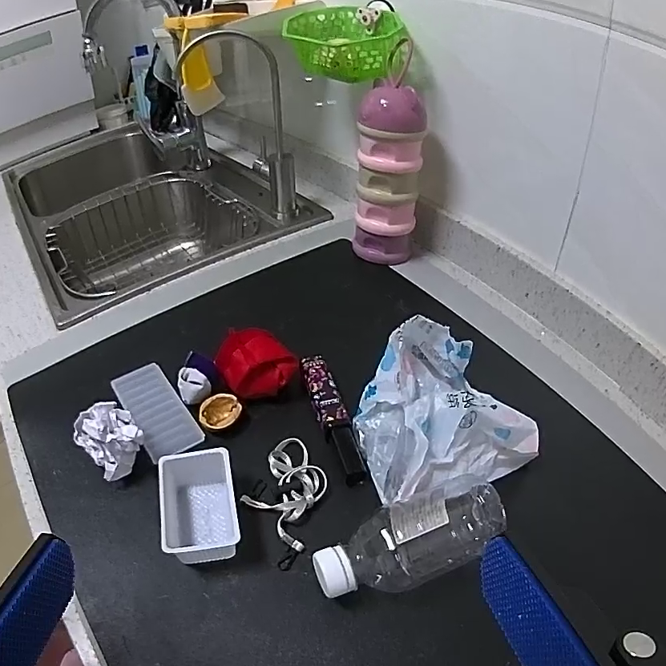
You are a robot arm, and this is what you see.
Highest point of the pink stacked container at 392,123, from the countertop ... 0.21 metres
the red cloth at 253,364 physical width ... 0.07 metres
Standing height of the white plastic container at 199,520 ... 0.04 metres
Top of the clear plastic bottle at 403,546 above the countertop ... 0.06 metres
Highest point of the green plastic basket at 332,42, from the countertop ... 0.29 metres
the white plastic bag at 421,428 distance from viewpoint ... 0.35 metres
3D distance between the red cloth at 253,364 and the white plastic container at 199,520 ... 0.13 metres
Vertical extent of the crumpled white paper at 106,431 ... 0.05 metres
